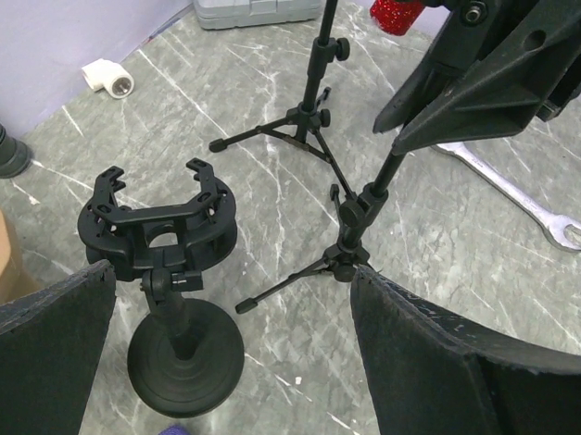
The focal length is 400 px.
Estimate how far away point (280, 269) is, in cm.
43.8
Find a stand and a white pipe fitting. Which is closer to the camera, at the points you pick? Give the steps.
Stand: pixel (185, 352), depth ~ 34.9 cm
White pipe fitting: pixel (104, 73), depth ~ 53.4 cm
Compare the depths: 34.9 < 53.4
Closer to the camera: stand
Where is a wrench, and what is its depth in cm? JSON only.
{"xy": [554, 222], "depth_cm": 47.6}
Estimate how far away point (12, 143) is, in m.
0.47
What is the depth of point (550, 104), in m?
0.23
